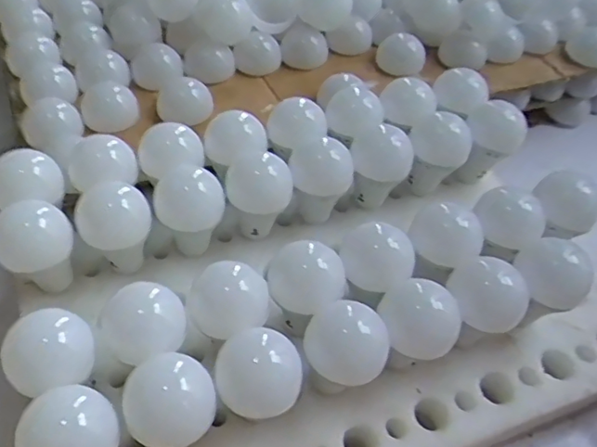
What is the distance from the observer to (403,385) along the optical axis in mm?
522

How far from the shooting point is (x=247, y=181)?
0.55m

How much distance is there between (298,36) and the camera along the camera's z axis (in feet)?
2.53

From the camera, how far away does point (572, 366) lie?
557mm

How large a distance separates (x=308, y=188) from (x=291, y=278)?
12.7 cm

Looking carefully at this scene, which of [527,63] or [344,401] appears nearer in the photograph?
[344,401]

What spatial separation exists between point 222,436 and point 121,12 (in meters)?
0.55

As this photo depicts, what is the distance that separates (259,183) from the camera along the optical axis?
545 mm

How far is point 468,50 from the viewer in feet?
2.76

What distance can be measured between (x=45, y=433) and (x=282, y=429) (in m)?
0.19

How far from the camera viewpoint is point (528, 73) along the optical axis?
0.85 m

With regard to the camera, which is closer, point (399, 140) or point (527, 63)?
point (399, 140)

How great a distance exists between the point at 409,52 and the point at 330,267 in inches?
17.00

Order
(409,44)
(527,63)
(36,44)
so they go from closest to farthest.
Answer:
(36,44)
(409,44)
(527,63)

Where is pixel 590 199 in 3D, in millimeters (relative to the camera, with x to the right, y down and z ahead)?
(291, -24, 586)

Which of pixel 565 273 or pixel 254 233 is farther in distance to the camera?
pixel 254 233

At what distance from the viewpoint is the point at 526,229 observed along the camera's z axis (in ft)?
1.85

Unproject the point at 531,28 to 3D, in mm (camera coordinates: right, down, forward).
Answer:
(350, -294, 878)

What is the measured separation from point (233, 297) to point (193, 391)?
85 mm

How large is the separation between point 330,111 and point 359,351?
1.025 ft

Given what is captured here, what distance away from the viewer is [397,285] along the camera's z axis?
1.590ft

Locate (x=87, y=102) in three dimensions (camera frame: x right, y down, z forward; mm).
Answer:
(-246, -142, 652)

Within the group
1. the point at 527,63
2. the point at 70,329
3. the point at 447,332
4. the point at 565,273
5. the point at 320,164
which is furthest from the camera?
the point at 527,63
